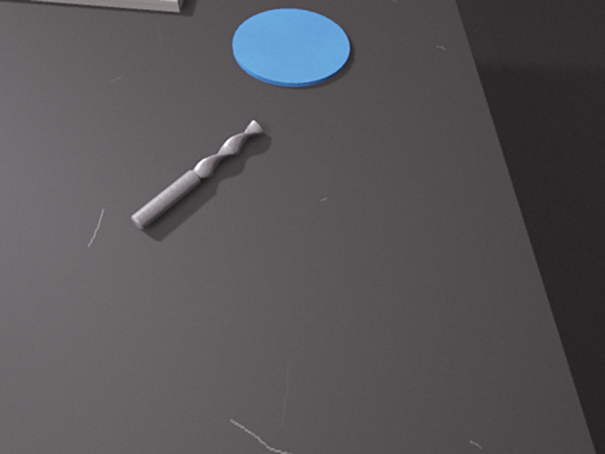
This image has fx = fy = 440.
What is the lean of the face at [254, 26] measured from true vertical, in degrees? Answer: 90
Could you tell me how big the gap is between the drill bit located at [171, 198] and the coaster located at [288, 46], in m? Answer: 0.052
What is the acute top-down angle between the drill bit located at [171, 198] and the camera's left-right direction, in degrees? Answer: 51
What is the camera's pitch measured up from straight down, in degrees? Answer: 32
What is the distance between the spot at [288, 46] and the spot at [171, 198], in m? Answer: 0.184
